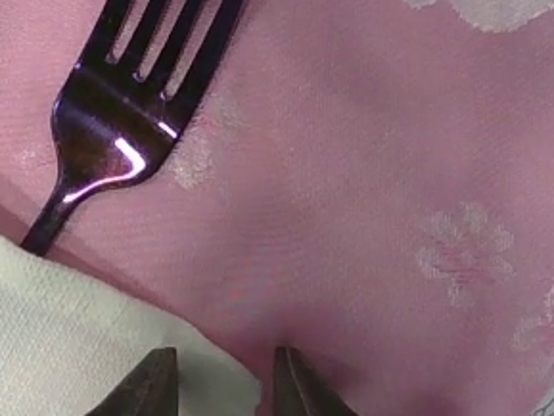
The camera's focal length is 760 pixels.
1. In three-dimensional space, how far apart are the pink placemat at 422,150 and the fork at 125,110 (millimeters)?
54
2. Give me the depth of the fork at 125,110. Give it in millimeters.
139
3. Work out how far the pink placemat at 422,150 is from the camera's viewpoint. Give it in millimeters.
132
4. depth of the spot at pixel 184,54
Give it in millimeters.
136
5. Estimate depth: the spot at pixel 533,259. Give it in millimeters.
129
